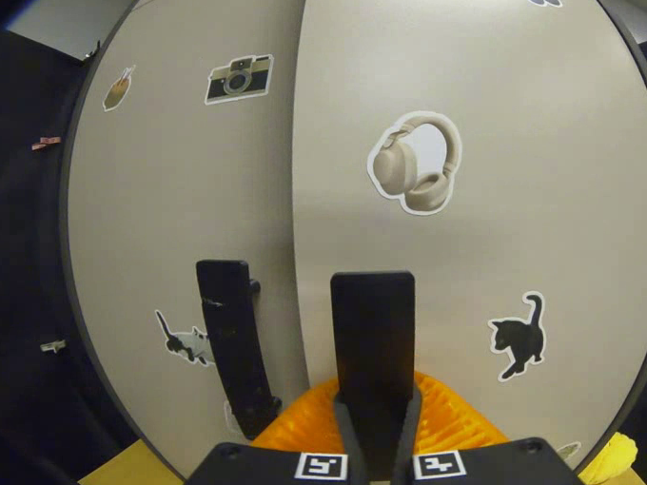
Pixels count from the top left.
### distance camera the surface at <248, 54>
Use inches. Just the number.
7.1

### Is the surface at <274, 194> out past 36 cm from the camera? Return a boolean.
false

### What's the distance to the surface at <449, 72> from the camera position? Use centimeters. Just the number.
11.5

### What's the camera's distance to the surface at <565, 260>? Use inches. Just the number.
4.4

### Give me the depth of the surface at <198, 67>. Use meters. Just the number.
0.191

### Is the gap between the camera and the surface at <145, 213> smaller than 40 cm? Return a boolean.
true

